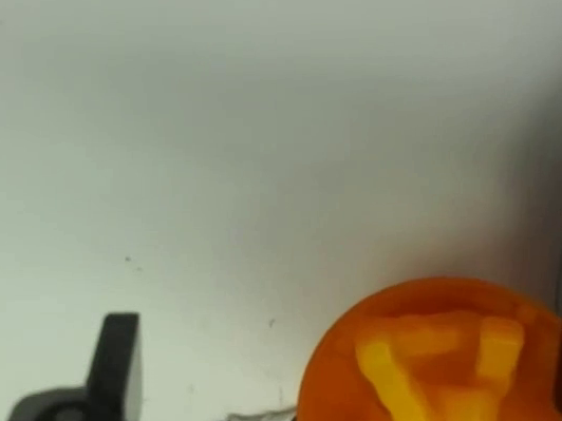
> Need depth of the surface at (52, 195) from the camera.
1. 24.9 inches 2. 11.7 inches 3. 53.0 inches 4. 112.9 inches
2.
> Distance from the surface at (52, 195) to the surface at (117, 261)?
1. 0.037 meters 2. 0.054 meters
1.
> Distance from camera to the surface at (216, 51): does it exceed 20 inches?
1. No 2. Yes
1.
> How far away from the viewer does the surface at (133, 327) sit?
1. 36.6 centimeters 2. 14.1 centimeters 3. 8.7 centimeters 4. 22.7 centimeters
2.
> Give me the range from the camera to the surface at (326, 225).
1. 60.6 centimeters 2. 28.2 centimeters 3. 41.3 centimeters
2.
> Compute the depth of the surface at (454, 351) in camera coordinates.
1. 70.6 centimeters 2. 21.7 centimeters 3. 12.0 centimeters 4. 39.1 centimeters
2.
